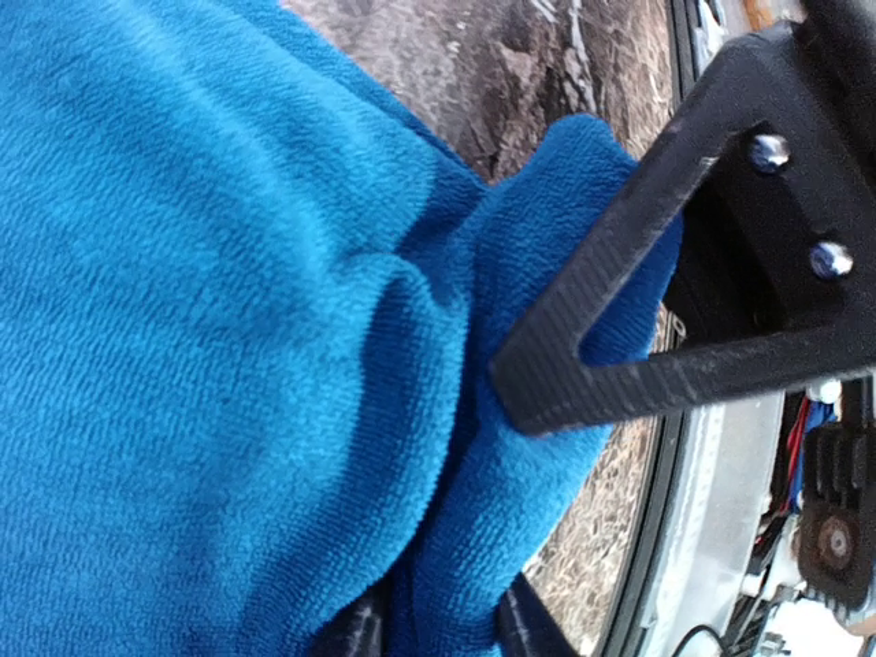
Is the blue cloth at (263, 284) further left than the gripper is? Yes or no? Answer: yes
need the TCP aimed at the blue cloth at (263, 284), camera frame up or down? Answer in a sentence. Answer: The gripper, to aim squarely at the blue cloth at (263, 284), must move in the image up.
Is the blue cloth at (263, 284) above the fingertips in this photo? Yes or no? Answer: Yes.
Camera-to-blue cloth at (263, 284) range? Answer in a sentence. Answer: The camera sees the blue cloth at (263, 284) at a depth of 6.6cm.
